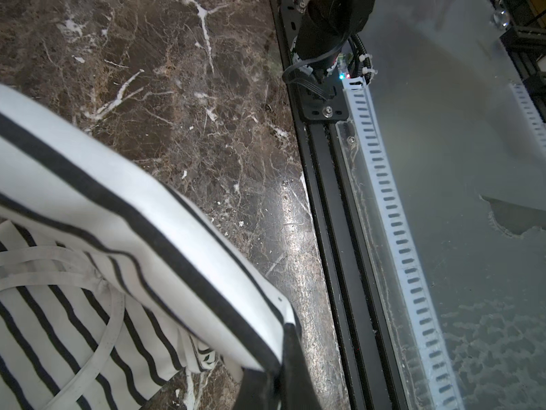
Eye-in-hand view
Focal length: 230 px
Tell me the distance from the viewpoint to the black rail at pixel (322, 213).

Around 11.2 in

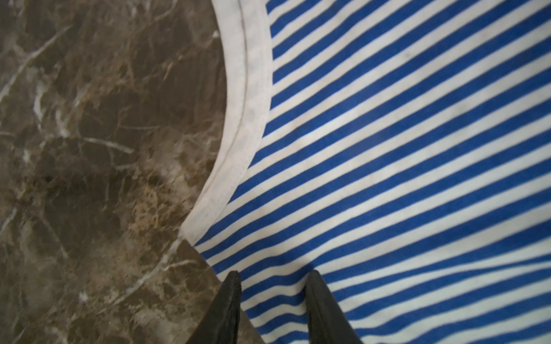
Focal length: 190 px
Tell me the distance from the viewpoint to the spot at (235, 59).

Around 3.8 in

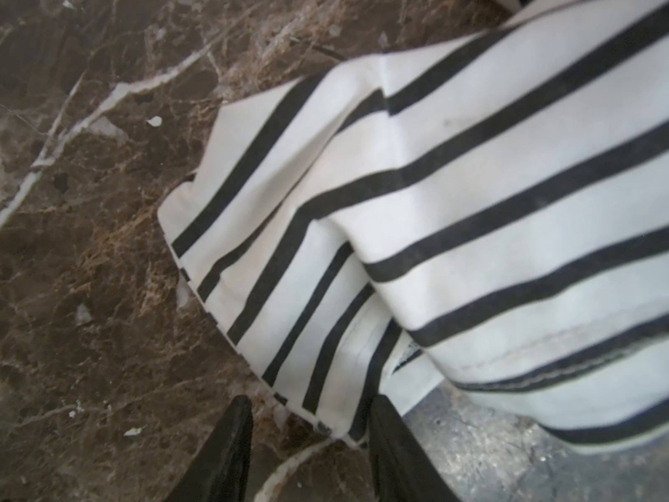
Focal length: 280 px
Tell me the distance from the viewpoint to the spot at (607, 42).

Around 2.3 in

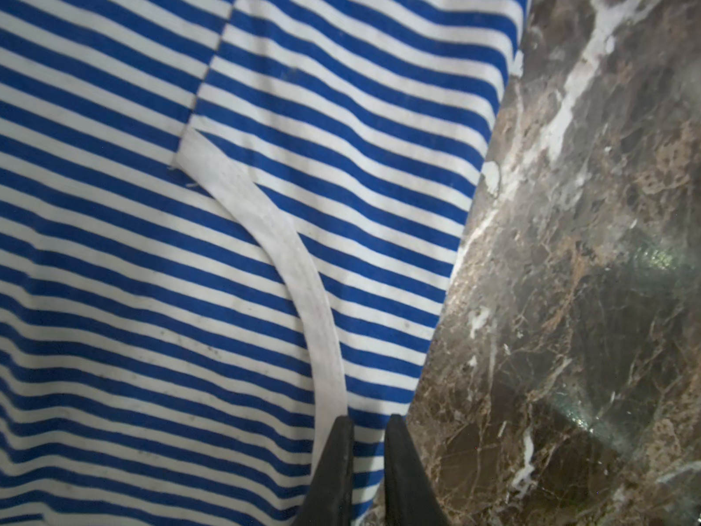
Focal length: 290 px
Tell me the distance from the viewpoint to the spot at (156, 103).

Around 3.9 in

